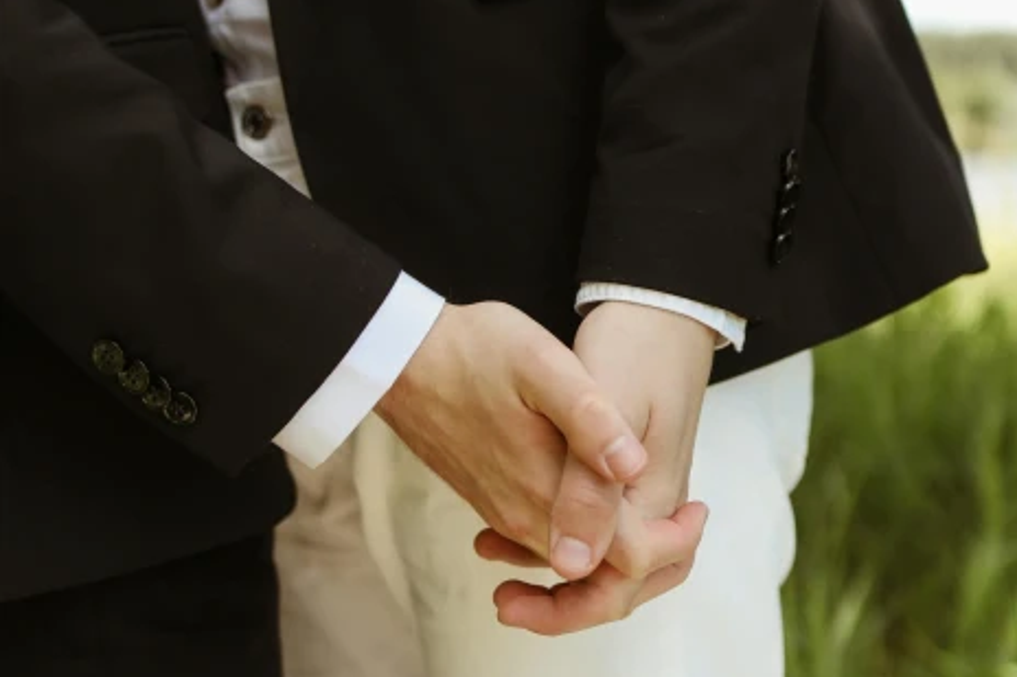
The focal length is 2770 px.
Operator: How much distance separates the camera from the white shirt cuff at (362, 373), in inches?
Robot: 50.4
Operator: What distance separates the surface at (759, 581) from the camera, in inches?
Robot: 56.5
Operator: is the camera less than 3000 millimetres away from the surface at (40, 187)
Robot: yep
